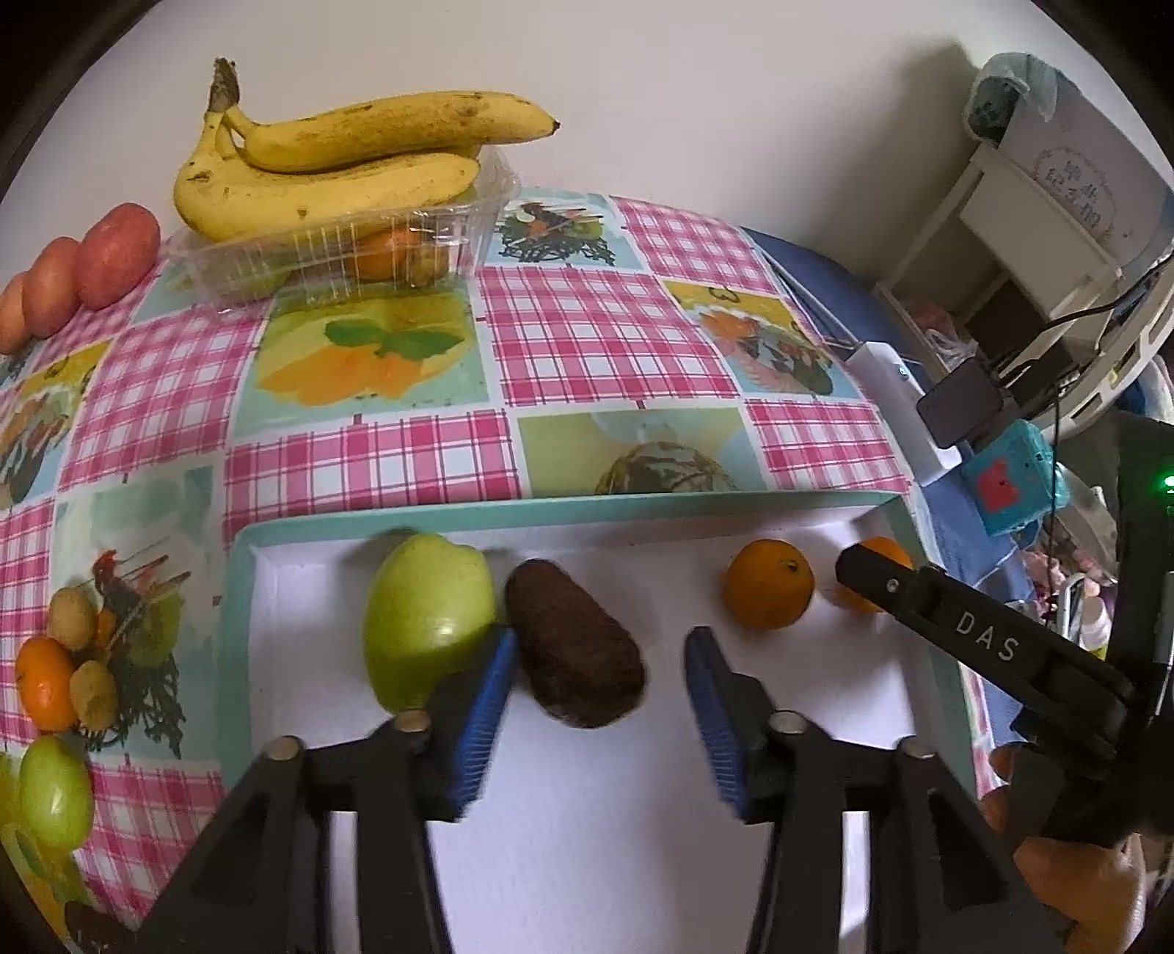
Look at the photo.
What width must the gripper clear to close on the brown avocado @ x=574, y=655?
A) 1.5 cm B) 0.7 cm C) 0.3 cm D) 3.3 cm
D) 3.3 cm
